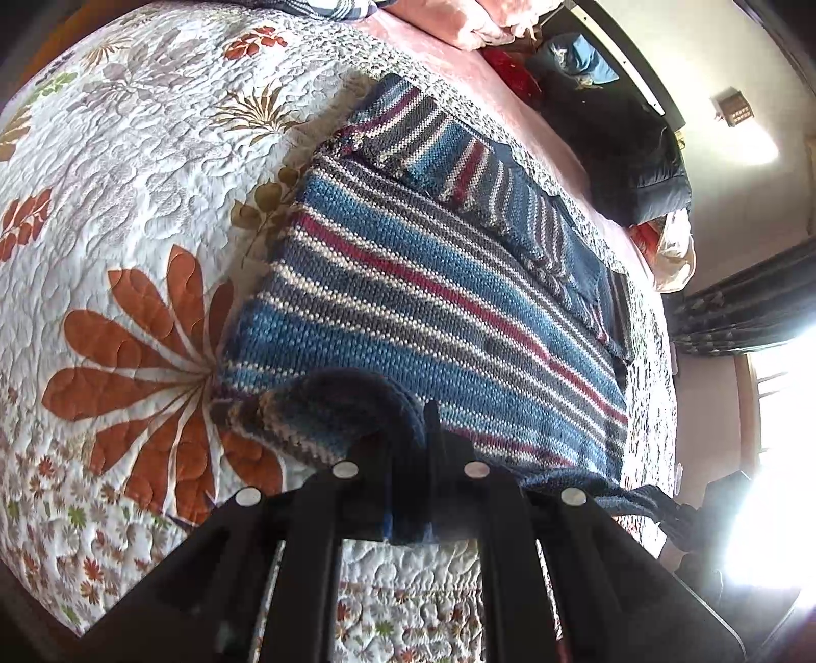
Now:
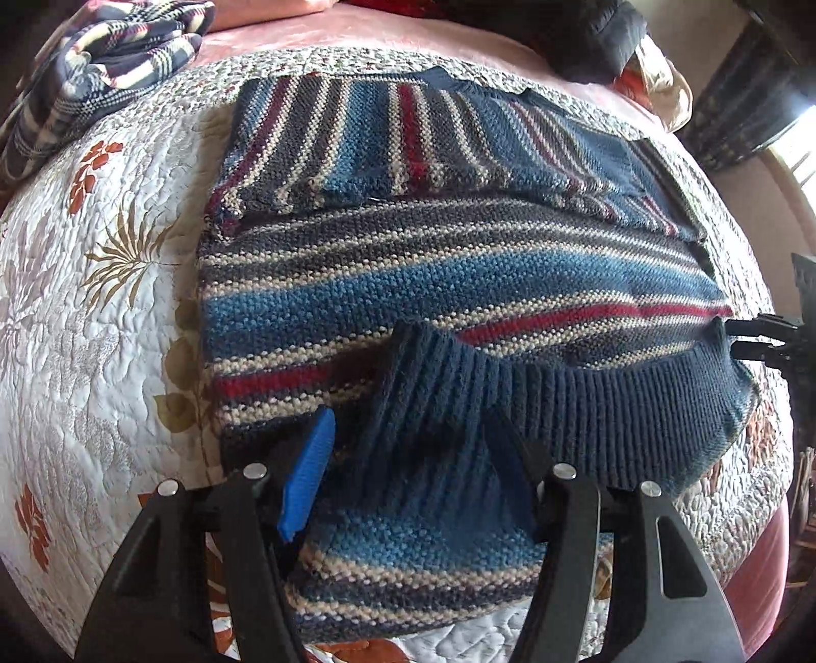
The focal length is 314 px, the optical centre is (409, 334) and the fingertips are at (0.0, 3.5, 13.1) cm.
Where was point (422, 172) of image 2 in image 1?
[461, 196]
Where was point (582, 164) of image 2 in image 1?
[560, 256]
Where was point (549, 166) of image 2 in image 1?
[535, 241]
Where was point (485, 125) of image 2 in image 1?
[512, 197]
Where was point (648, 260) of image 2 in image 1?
[573, 341]
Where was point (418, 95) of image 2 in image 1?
[485, 155]
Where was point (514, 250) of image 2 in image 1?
[486, 268]
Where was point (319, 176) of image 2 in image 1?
[406, 161]
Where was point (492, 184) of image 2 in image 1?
[495, 228]
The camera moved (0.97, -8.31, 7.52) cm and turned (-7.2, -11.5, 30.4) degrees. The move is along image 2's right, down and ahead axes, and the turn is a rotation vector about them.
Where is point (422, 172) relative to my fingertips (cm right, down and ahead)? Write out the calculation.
In image 1: (461, 196)
Lens distortion: too large to triangulate
Depth by eye ≈ 16.4 cm
Right of the camera ≈ 0.7 cm
Down from the camera ≈ -9.4 cm
From the fingertips = (right, down, depth) - fingertips = (0.7, -9.4, 16.4) - (0.0, 3.5, 13.1) = (0.7, -12.9, 3.3) cm
Between the fingers? no
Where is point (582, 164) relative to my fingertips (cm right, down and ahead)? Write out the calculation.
In image 1: (560, 256)
Lens distortion: too large to triangulate
Depth by eye ≈ 21.9 cm
Right of the camera ≈ 15.4 cm
Down from the camera ≈ -15.2 cm
From the fingertips = (right, down, depth) - fingertips = (15.4, -15.2, 21.9) - (0.0, 3.5, 13.1) = (15.4, -18.7, 8.8) cm
Between the fingers? no
